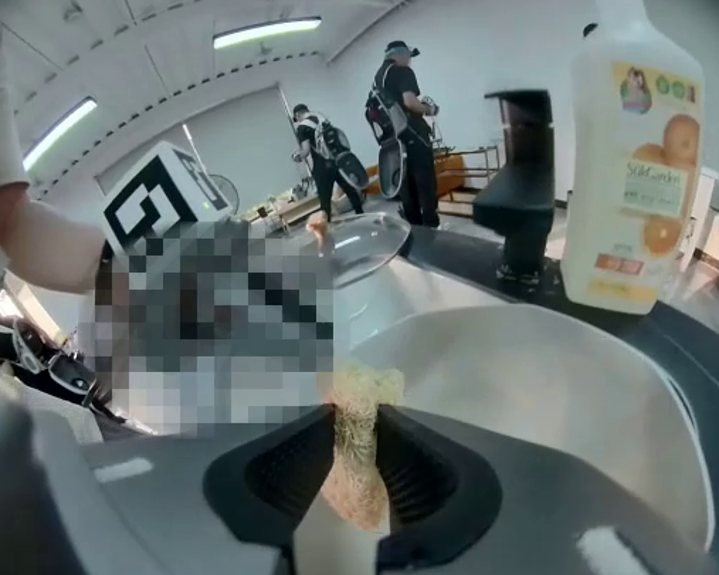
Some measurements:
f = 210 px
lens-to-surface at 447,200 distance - 2.329 m
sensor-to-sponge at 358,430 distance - 0.092 m
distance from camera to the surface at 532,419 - 0.148 m
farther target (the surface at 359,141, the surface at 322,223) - The surface at 359,141
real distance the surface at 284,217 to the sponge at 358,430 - 3.744 m
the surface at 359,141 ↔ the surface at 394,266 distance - 4.316 m
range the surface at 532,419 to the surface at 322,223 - 0.385 m
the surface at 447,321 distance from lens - 0.211 m
